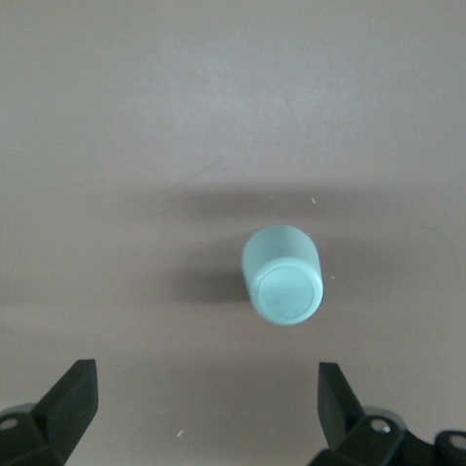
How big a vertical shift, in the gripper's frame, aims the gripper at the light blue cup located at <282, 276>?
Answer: Up: 1.3 centimetres
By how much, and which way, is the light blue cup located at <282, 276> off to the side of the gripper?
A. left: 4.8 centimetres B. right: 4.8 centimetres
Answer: B. right: 4.8 centimetres
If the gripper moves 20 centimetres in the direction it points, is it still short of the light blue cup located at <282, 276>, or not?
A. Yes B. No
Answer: B. No
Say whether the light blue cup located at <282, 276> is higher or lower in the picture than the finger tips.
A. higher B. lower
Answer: A. higher
